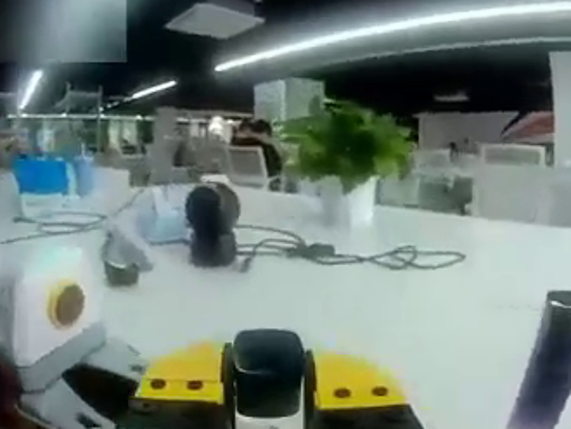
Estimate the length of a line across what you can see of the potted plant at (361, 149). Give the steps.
Physical span ≈ 23.4 cm
Edge pixels: (316, 180), (396, 126)
Span in pixels = √((396 − 316)² + (180 − 126)²) = 97 px
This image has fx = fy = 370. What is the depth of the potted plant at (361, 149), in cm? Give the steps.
Depth = focal length × physical span / span in pixels = 370 × 23.4 / 97 = 89.3 cm
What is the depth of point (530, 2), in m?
2.67
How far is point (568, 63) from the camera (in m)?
3.38
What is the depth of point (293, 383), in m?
0.10
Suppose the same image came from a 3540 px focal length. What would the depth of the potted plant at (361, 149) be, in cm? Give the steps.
Depth = focal length × physical span / span in pixels = 3540 × 23.4 / 97 = 854.0 cm
